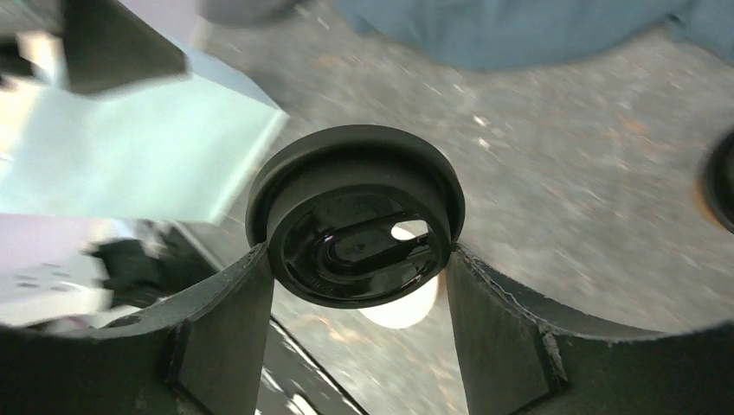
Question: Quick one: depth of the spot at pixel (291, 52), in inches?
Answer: 21.0 inches

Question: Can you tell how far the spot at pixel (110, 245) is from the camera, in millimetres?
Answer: 479 millimetres

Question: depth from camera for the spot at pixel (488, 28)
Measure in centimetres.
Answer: 35.5 centimetres

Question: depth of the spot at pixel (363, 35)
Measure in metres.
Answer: 0.476 metres

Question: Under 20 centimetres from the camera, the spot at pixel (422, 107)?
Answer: no

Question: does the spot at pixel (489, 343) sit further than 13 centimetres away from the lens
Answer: no

